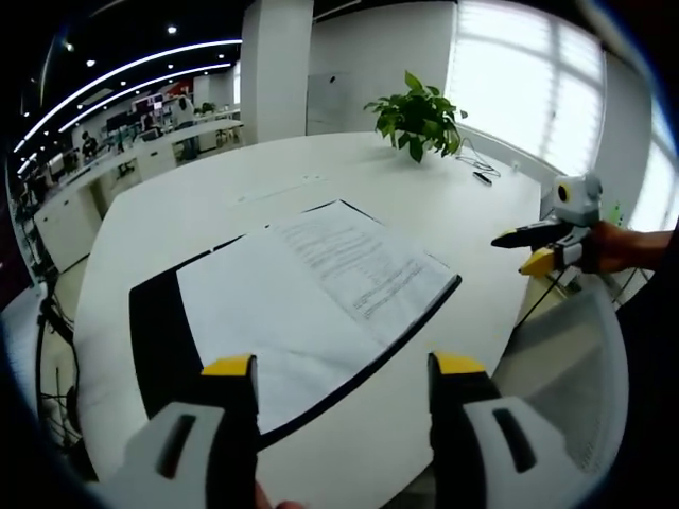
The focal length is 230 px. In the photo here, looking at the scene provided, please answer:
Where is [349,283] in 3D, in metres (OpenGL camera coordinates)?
(0.010, -0.040, -0.308)

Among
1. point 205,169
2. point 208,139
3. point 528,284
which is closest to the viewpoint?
point 528,284

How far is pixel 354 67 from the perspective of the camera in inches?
88.15

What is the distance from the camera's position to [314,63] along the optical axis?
257.9 centimetres

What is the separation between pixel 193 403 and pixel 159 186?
2.886 ft

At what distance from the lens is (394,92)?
2.14 metres

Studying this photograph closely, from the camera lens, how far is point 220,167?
0.70 m

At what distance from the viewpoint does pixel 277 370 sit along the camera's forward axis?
0.21 metres

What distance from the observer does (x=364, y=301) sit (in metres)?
0.28

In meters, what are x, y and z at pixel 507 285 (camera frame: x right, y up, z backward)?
(0.310, -0.058, -0.332)

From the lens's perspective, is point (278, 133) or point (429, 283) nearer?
point (429, 283)

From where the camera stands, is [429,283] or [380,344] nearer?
[380,344]

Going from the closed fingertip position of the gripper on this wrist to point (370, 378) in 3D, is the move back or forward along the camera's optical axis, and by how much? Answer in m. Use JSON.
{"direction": "forward", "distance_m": 0.101}

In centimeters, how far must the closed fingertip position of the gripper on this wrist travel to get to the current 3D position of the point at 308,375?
12.1

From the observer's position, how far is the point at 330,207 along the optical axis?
470 mm

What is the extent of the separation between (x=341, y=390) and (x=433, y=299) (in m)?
0.17

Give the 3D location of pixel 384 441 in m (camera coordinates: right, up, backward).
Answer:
(0.042, -0.185, -0.160)

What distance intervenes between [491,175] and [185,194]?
4.435 feet

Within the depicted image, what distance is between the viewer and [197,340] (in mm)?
222

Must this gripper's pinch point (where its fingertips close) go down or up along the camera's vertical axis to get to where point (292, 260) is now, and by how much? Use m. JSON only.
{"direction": "up", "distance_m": 0.050}

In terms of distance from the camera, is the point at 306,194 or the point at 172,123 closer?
the point at 306,194

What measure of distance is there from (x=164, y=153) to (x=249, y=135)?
1.28m

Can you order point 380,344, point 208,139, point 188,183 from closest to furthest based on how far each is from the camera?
point 380,344 → point 188,183 → point 208,139

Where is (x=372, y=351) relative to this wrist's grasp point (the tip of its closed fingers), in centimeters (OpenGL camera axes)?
(3.1, -5.0, -11.7)

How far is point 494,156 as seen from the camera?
173.1 centimetres

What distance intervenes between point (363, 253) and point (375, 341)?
0.506 feet

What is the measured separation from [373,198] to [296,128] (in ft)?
9.16
